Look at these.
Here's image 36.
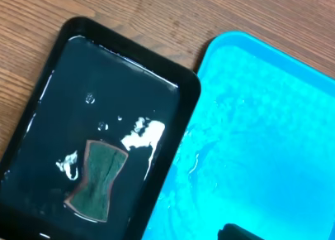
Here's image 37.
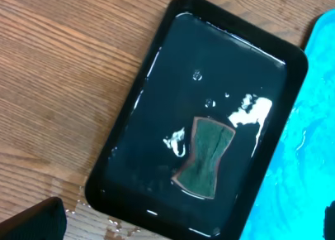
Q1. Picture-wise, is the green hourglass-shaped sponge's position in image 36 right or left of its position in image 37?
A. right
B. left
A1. B

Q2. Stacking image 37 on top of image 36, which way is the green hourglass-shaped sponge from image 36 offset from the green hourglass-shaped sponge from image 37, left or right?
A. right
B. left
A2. B

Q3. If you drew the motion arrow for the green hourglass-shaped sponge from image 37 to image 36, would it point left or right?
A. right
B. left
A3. B

